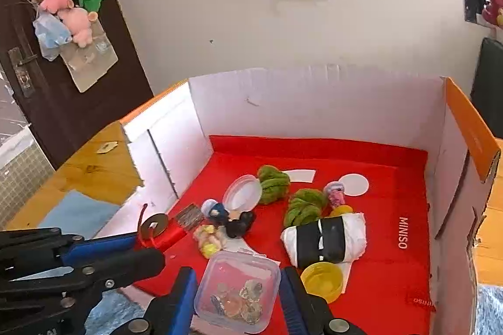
**Question:** If only the right half of the picture were kept, would the black-and-white sushi plush be cropped out?
**Answer:** no

**Question:** Would a gripper starting at the right edge of the image have less or more risk of hitting the black-and-white sushi plush than one at the left edge?
**Answer:** more

**Question:** If x were measured rightward from the left edge, which of the box at (x=346, y=115) and the image centre would have the higher x, the object or the centre?
**Answer:** the object

**Question:** After a horizontal flip of this frame, like a selfie preview, where would the box at (x=346, y=115) appear: left or right?
**Answer:** left

